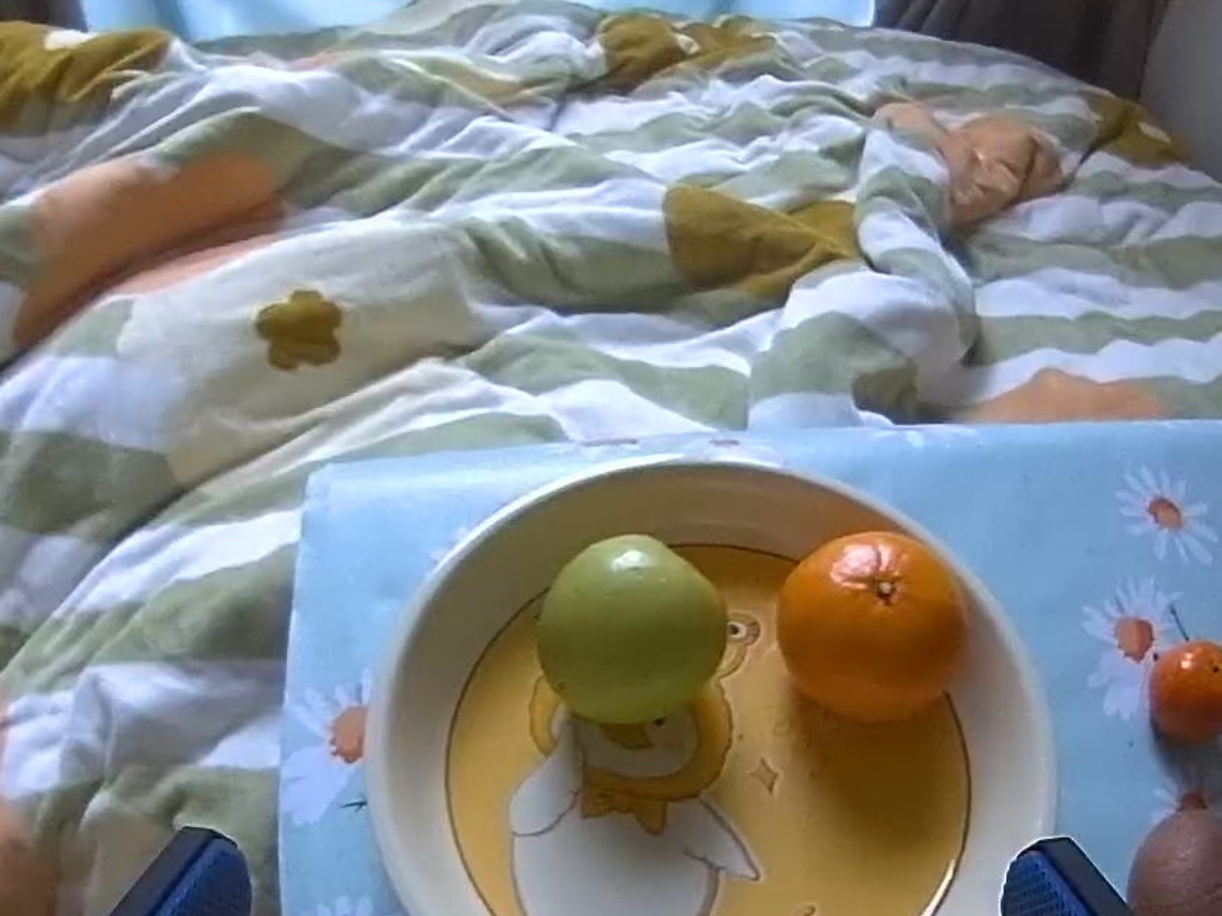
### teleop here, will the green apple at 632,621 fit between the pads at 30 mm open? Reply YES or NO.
NO

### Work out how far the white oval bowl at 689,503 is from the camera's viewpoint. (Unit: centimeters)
30.7

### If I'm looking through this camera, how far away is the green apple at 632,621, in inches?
9.6

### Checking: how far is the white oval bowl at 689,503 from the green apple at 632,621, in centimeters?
7.6

